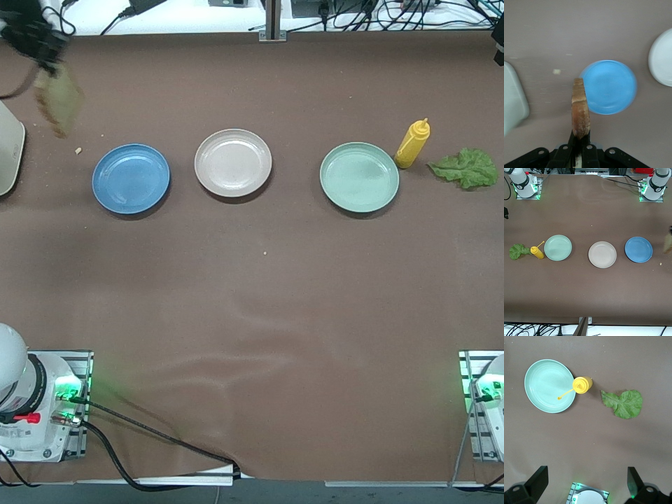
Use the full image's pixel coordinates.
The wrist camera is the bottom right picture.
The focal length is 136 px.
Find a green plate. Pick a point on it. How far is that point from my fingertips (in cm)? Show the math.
Where the fingertips would meet: pixel (589, 469), depth ≈ 16.4 cm
Green plate: pixel (548, 385), depth ≈ 52.7 cm
Ahead = object depth - fingertip depth = 52.7 - 16.4 = 36.3 cm
Right of the fingertips ≈ -18.3 cm
Down from the fingertips ≈ -19.7 cm
Straight-line distance = sqrt(ahead^2 + right^2 + down^2) = sqrt(36.3^2 + (-18.3)^2 + (-19.7)^2) = 45.2 cm
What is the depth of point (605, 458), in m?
0.621
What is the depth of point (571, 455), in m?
0.630
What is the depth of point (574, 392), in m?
0.513
